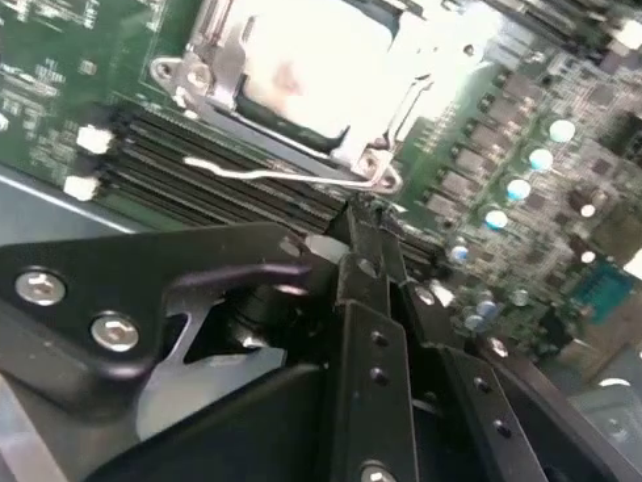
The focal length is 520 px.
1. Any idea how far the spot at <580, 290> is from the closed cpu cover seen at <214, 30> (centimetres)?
18.7
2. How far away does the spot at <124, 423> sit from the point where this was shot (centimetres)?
6.9
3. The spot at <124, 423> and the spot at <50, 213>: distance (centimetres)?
16.0
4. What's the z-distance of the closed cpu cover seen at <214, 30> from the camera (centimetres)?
17.9
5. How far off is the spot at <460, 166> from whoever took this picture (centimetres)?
20.1
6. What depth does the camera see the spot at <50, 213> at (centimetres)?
20.4
